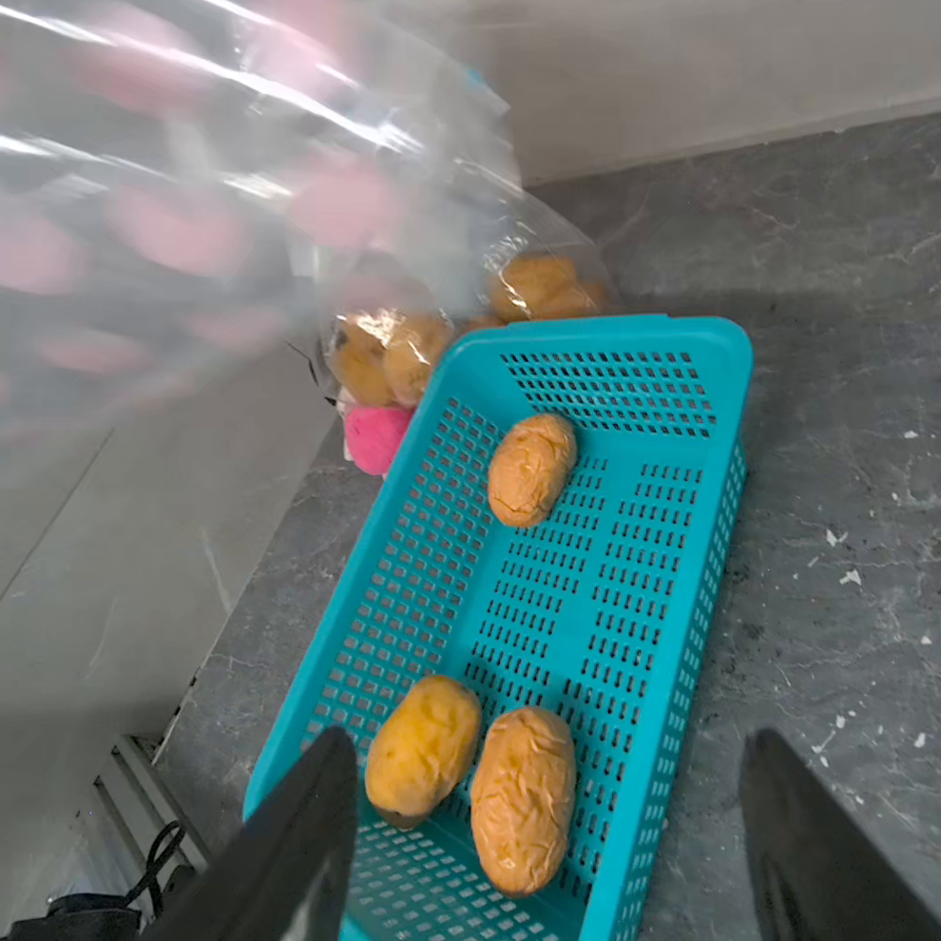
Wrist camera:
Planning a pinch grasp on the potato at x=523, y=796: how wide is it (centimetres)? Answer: Around 5.9 cm, I'd say.
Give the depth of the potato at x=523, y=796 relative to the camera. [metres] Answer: Depth: 0.358 m.
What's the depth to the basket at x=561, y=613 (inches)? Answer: Maybe 18.0 in.
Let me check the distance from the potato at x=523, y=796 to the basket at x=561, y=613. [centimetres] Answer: roughly 12.0 cm
